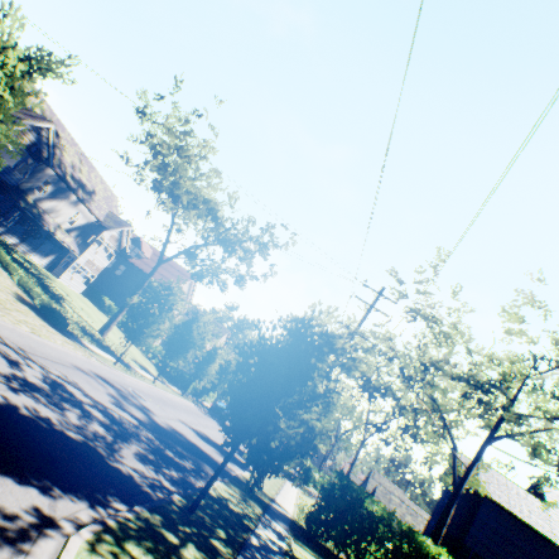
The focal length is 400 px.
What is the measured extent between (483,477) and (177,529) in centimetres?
2817

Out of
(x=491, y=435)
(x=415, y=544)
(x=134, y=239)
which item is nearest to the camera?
(x=415, y=544)

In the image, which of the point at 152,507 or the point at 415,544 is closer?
the point at 152,507

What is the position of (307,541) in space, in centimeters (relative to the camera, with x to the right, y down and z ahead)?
(117, 1140, 1798)

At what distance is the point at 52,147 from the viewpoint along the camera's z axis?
2995 centimetres

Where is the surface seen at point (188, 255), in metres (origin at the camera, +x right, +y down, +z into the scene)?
(-7.79, -2.07, 34.10)

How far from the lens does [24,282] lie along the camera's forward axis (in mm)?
23319

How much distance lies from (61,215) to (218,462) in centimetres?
2764

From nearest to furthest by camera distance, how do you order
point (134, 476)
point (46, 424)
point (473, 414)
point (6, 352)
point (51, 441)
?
1. point (51, 441)
2. point (46, 424)
3. point (134, 476)
4. point (6, 352)
5. point (473, 414)

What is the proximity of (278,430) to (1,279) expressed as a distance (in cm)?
1848

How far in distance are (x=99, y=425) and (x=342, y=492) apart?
13.5 metres

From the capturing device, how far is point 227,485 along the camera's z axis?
16311 millimetres

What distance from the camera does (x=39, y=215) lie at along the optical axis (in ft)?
109

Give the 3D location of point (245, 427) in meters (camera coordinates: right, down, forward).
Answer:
(-0.93, 3.92, 10.86)

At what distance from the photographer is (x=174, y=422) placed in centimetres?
2178

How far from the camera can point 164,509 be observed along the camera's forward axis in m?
9.12

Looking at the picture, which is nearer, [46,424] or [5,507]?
[5,507]

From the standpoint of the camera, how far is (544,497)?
101ft

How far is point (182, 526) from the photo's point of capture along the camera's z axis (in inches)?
351

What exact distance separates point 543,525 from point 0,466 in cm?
3344

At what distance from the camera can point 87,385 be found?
15.0 metres

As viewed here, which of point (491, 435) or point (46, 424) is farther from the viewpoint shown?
point (491, 435)

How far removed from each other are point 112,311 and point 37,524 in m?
45.2
